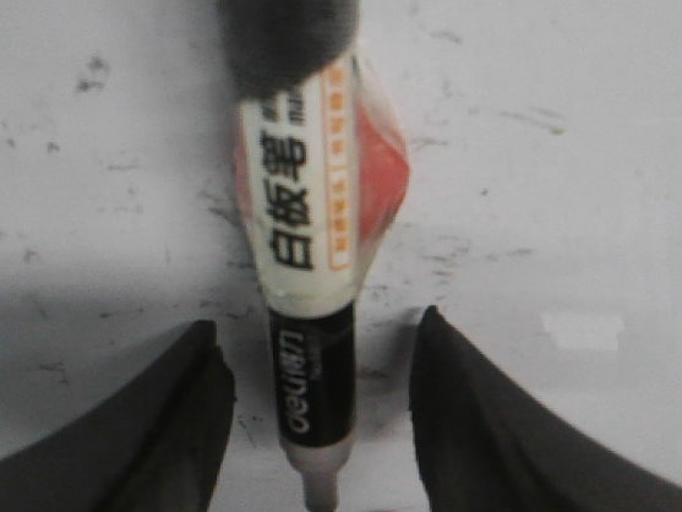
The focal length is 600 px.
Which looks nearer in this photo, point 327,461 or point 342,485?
point 327,461

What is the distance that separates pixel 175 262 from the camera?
0.117m

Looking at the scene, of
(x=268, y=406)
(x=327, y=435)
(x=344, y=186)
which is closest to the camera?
(x=344, y=186)

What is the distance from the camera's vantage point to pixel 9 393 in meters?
0.133

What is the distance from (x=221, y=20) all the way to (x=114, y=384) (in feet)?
0.268

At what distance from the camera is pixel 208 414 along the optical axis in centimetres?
11.0

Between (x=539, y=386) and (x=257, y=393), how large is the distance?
2.44 inches

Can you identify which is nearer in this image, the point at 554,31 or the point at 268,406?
the point at 554,31

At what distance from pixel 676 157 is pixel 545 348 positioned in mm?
46

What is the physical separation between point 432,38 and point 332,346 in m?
0.052

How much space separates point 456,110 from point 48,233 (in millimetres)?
79

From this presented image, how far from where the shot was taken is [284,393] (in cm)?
10.2

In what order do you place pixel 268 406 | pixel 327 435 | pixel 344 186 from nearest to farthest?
pixel 344 186 → pixel 327 435 → pixel 268 406

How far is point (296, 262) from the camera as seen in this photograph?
0.088 metres

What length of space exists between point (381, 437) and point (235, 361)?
39 millimetres

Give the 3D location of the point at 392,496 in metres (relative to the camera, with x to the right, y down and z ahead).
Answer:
(0.013, 0.059, 0.153)

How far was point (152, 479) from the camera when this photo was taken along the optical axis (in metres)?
0.080

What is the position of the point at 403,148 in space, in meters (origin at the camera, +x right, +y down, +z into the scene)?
(0.010, -0.018, 0.098)

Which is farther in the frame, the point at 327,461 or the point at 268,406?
the point at 268,406

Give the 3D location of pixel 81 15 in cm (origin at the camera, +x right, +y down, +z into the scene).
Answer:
(-4.1, -3.8, 9.3)

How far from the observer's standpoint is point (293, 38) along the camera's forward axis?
7.3 cm

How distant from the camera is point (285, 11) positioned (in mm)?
72

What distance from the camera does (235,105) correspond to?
0.335ft
